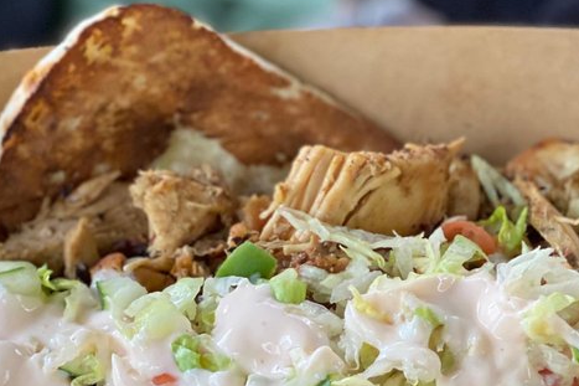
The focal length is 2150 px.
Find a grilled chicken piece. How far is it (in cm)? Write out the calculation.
Position in the image: (368, 189)
Edges: (272, 200), (477, 191)
Apparent size = sqrt((477 - 272)**2 + (200 - 191)**2) = 205 px
True size ~ 4.6 cm
Depth = focal length * true size / apparent size = 2150 * 4.6 / 205 = 48.2 cm
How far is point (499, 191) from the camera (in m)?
0.504
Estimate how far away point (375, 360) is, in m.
0.450
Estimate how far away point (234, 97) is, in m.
0.502
